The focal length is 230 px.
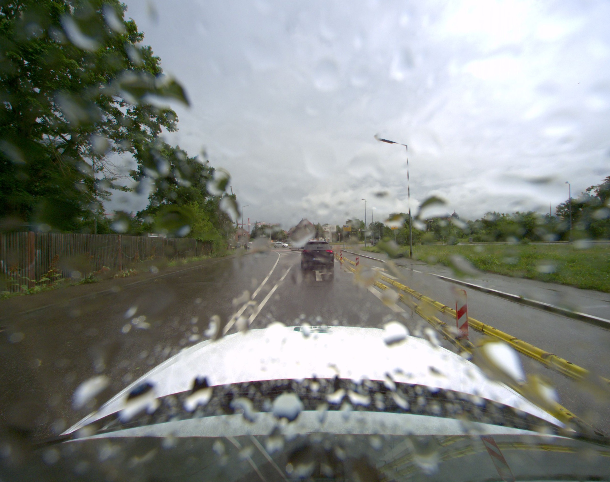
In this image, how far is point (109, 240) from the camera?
444 inches

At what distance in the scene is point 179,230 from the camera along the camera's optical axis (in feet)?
85.1

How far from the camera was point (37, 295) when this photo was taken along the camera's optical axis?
736cm

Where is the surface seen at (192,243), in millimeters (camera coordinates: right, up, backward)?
(-10645, -354, -20746)

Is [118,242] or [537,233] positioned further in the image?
[537,233]

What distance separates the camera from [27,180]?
15.1 m

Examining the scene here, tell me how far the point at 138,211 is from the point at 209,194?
29.9ft

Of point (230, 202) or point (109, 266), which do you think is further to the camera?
point (230, 202)

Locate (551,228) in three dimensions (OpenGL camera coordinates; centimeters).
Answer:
(6274, 294, -5909)

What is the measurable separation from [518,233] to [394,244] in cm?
4983

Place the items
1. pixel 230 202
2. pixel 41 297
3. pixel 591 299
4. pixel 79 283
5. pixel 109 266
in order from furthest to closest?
pixel 230 202
pixel 109 266
pixel 79 283
pixel 41 297
pixel 591 299

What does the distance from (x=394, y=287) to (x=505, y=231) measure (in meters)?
76.1

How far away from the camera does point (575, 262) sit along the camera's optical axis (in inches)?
404

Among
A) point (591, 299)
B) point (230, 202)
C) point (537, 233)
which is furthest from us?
point (537, 233)

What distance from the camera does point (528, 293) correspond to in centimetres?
586

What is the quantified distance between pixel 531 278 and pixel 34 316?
565 inches

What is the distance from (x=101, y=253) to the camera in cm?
1071

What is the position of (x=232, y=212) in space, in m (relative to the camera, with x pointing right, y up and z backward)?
(-11.58, 4.12, -34.57)

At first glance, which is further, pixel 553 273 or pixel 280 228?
pixel 280 228

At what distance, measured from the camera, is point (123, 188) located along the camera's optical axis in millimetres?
18867

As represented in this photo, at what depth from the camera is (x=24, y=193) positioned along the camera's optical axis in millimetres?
14075

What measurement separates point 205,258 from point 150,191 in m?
20.0

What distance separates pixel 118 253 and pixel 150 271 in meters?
2.11
